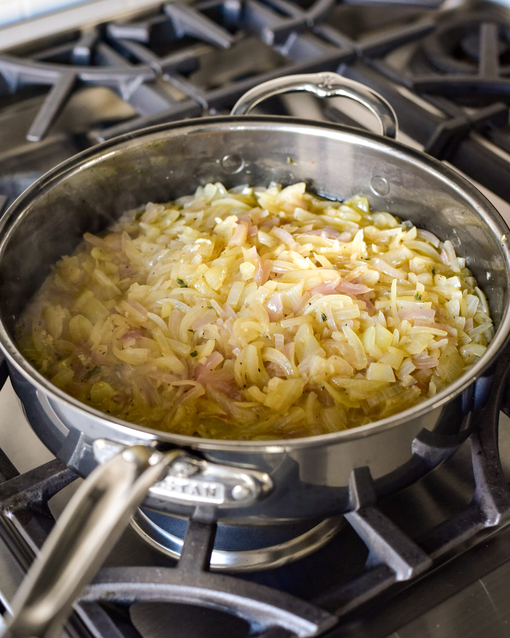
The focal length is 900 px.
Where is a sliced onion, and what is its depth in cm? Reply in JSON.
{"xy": [330, 234], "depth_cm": 59.6}
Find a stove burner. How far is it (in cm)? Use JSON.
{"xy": [242, 538], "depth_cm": 48.0}
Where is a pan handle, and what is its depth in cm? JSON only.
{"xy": [323, 91], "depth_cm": 56.9}
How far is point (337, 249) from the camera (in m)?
0.583
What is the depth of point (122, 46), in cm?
72.8
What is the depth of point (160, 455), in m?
0.397
